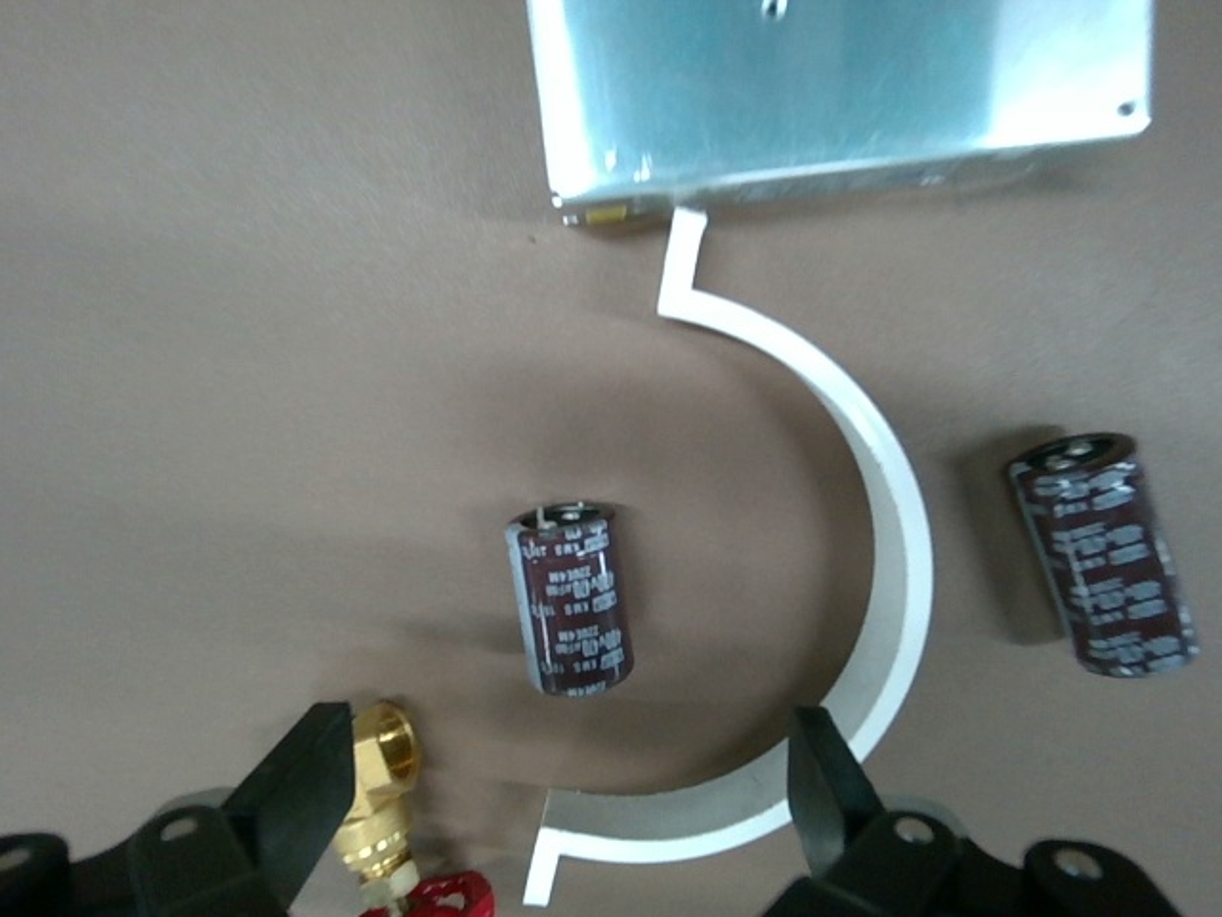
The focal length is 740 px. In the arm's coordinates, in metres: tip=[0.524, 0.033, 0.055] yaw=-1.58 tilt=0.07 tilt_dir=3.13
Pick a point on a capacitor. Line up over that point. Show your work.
Capacitor: pixel (571, 597)
Spot straight below the gripper: (578, 681)
Error right in the picture ≈ -0.001 m
Error up in the picture ≈ 0.023 m
Picture right, in the arm's axes = (cos(yaw), sin(yaw)) = (cos(-1.58), sin(-1.58)) = (-0.009, -1.000)
Picture up, in the arm's axes = (-sin(yaw), cos(yaw)) = (1.000, -0.009)
Move = error right × picture right + error up × picture up = -0.001 × (-0.009, -1.000) + 0.023 × (1.000, -0.009) = (0.023, 0.001) m
Target = tip + move = (0.524, 0.033) + (0.023, 0.001) = (0.547, 0.034) m
Length of the move = √(0.023² + 0.001²) = 0.023 m
Lined up to begin with (within 0.02 m)? 0.023 ≥ 0.02, so no
